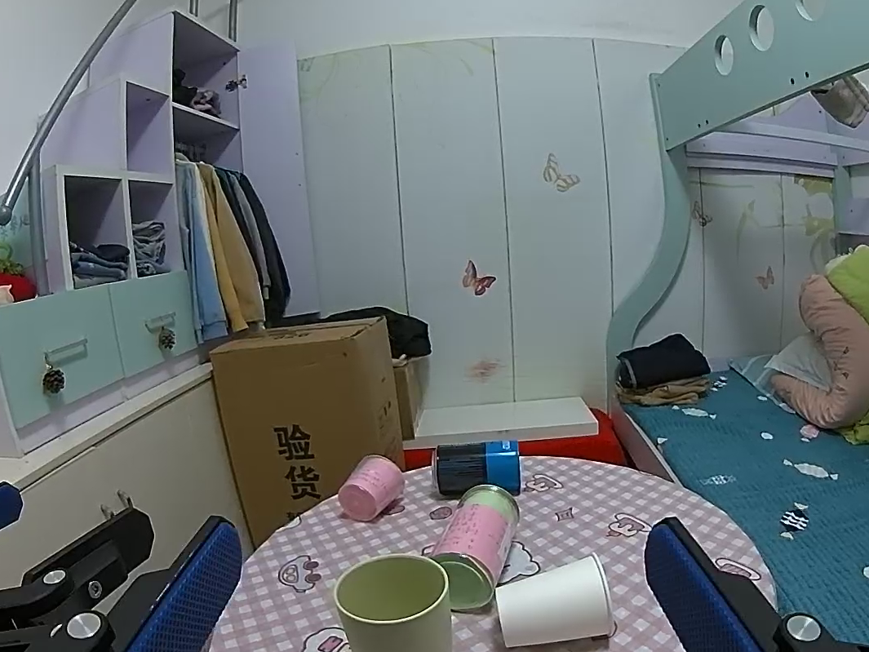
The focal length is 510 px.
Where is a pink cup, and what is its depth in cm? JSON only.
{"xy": [374, 485], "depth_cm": 60.9}
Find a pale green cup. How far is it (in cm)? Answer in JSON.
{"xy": [392, 603], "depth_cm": 35.6}
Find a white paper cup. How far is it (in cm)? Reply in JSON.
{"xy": [564, 603], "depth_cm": 35.6}
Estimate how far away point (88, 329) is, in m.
0.938
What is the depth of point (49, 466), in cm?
70.5
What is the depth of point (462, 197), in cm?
179.7
